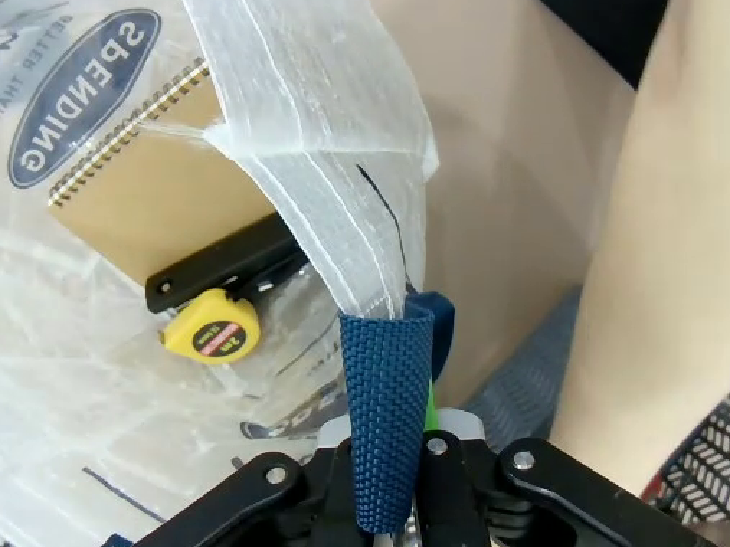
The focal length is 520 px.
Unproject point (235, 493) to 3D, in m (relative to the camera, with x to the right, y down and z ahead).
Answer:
(-0.025, 0.043, 0.093)

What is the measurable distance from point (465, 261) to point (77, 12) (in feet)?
1.291

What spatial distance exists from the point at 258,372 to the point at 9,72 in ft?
1.165

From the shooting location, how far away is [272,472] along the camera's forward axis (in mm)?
100

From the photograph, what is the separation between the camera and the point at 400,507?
0.089 meters

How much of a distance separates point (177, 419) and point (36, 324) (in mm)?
158

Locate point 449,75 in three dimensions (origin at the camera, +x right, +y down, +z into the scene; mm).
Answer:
(65, -150, 374)

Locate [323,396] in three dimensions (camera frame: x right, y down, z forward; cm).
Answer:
(-3.3, 9.9, 41.2)

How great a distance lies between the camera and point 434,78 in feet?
1.229

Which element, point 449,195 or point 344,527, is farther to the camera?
point 449,195

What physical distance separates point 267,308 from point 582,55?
324 mm

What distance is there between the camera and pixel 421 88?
37.6cm

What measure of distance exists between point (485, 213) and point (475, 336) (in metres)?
0.096

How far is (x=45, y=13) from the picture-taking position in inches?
14.34

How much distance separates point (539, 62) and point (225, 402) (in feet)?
1.225

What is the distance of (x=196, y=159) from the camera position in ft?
1.050

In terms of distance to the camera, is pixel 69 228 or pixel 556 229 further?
pixel 556 229

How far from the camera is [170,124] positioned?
0.968 ft

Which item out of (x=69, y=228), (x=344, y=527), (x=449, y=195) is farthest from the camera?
(x=449, y=195)

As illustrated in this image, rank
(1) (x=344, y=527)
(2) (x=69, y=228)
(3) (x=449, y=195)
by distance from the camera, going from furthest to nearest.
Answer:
(3) (x=449, y=195), (2) (x=69, y=228), (1) (x=344, y=527)

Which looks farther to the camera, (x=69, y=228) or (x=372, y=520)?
(x=69, y=228)

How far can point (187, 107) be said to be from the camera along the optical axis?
29.2 cm

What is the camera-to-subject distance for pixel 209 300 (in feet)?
1.160
